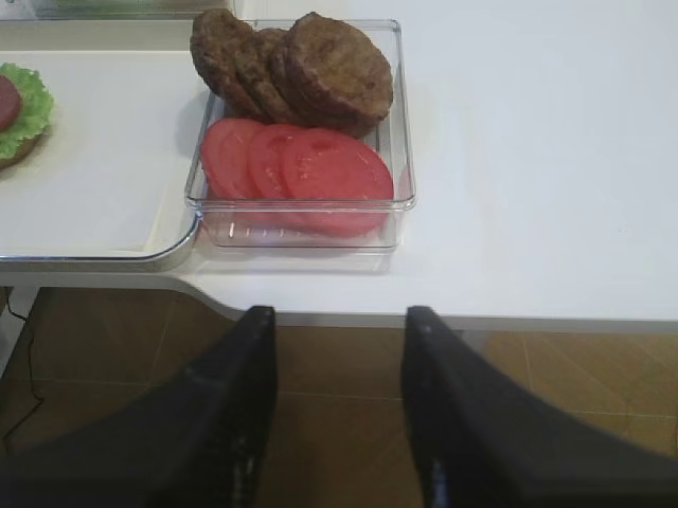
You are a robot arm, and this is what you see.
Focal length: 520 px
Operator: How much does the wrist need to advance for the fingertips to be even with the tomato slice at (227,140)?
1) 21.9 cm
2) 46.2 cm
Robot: 1
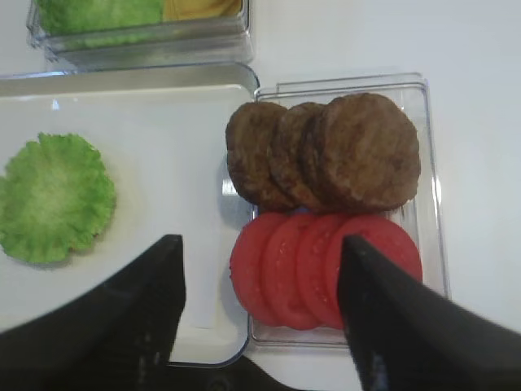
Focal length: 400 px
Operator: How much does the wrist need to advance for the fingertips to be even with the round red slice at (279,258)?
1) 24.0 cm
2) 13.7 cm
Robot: 2
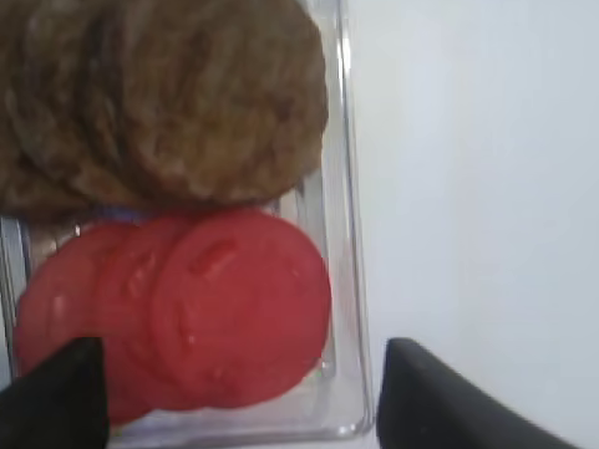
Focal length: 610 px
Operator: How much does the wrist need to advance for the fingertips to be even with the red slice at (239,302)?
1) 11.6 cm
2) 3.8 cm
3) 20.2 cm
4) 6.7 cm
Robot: 1
